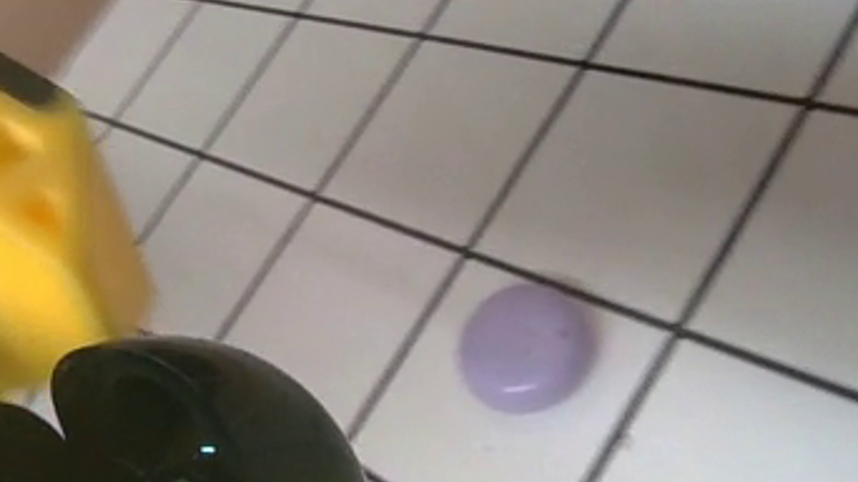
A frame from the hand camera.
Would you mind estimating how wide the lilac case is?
4.9 cm
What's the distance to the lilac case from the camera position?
35.6 cm
